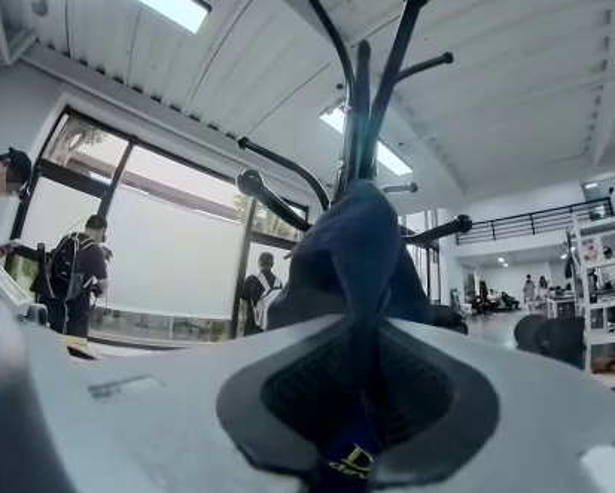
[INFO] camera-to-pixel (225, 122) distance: 2.29m
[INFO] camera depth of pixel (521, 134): 1.44m
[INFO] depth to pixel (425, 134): 1.82m
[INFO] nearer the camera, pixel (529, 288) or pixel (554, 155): Pixel (554, 155)
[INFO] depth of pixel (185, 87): 1.81m
